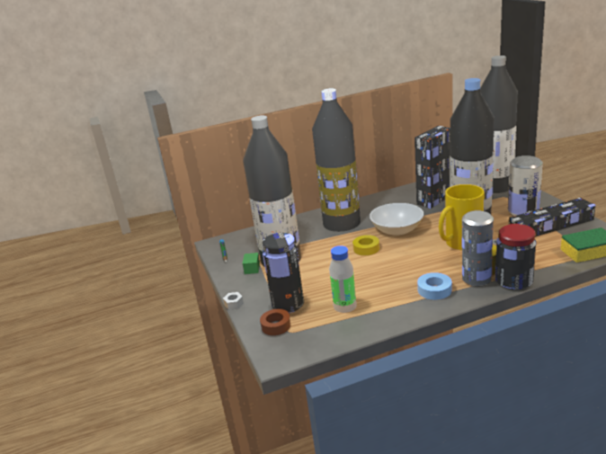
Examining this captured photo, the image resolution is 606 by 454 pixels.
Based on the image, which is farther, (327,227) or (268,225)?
(327,227)

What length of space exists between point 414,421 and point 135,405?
1877 millimetres

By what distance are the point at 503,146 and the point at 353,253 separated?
1.467 feet

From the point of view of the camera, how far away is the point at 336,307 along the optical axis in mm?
1098

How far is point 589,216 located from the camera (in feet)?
4.178

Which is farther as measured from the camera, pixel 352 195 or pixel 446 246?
pixel 352 195

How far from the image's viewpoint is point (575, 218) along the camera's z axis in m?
1.263

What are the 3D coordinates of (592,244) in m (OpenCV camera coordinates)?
(0.544, 0.032, 1.140)

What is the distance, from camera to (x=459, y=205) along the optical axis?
3.917 feet

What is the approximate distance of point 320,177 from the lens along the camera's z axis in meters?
1.335

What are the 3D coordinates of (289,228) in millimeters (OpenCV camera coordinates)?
(-26, 4, 1226)

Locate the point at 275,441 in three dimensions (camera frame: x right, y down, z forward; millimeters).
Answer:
(-91, 715, 2004)

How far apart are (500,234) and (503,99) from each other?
41.7 cm

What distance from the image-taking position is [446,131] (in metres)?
1.382

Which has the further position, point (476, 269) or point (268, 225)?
point (268, 225)

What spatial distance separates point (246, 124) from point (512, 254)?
760 millimetres

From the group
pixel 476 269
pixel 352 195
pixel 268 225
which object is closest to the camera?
pixel 476 269

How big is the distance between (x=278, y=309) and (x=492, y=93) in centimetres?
69.4

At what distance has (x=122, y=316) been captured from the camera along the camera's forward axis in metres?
2.839

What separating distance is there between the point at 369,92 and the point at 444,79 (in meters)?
0.229

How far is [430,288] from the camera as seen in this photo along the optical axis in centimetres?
109.8

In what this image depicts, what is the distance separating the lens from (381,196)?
151.4 cm

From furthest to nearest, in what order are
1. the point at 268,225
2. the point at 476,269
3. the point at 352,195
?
the point at 352,195 > the point at 268,225 > the point at 476,269
